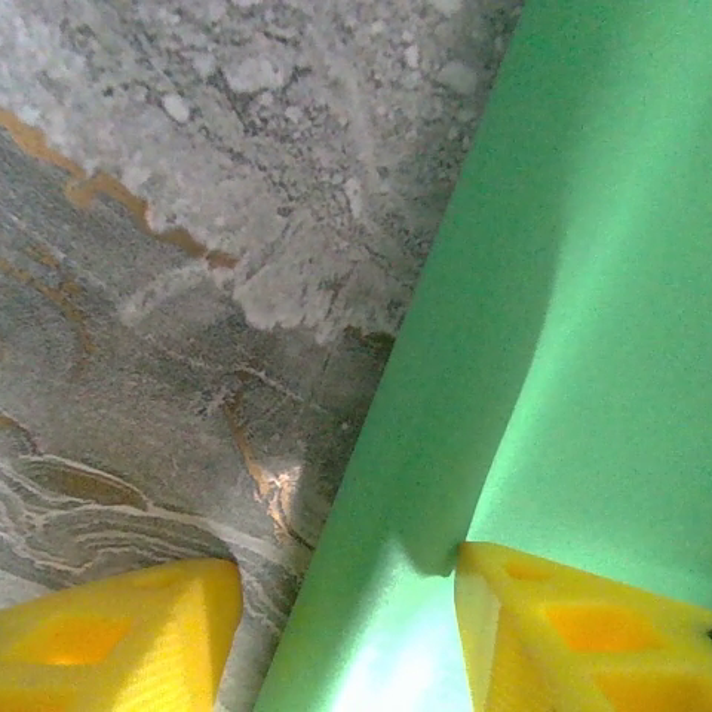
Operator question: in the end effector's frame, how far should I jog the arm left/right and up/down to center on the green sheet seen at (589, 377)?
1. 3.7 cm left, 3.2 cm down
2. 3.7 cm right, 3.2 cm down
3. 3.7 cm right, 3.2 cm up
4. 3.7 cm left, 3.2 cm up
3. 3.7 cm right, 3.2 cm up
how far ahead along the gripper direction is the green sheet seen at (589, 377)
0.7 cm
